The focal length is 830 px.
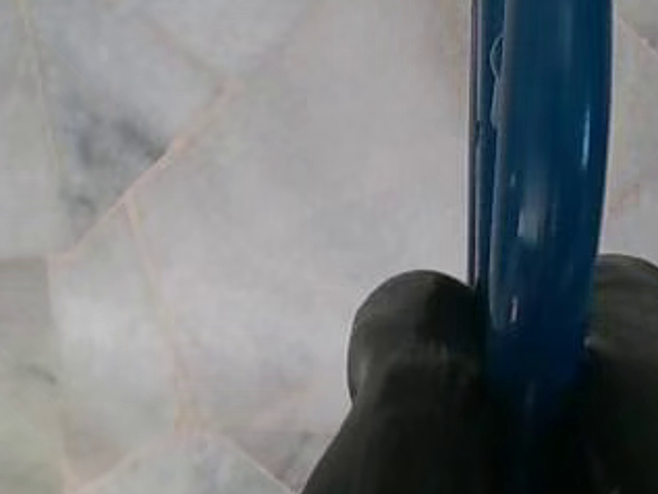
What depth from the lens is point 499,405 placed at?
6.9 centimetres

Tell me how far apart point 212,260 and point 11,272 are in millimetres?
180

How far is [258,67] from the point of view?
0.634 metres

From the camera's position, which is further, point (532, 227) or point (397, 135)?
point (397, 135)

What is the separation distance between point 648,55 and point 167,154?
36.3 centimetres

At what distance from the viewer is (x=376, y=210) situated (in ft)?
2.053

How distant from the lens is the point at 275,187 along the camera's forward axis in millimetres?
646

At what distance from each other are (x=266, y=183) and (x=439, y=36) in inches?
6.65

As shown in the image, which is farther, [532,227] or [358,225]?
[358,225]

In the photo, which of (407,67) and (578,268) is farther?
(407,67)

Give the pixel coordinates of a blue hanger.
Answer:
(549, 84)

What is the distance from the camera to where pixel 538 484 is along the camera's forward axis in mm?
68

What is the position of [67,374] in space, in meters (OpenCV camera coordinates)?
(-0.216, 0.108, 0.735)

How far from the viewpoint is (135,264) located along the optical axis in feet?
2.272

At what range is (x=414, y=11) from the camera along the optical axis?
59.5 cm

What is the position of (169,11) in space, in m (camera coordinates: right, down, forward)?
(-0.116, -0.174, 0.648)

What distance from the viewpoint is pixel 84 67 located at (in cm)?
67.5

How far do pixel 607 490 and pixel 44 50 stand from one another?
688mm
